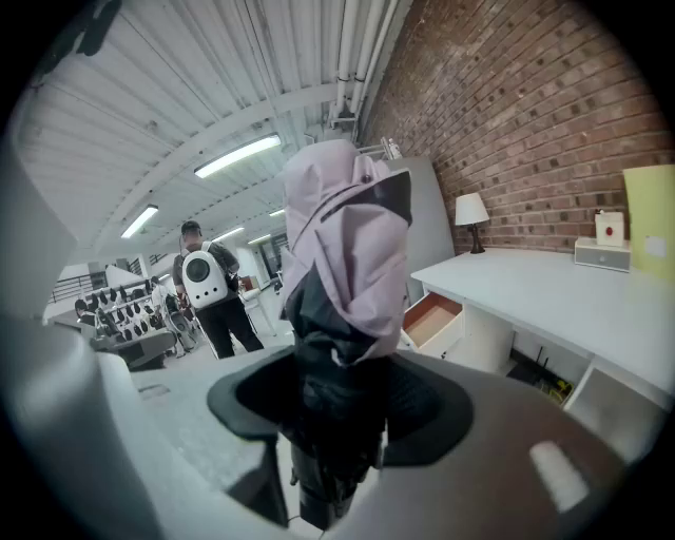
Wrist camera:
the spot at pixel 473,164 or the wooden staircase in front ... not in the image
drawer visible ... true
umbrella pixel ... 347,263
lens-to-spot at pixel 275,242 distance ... 440.6 cm
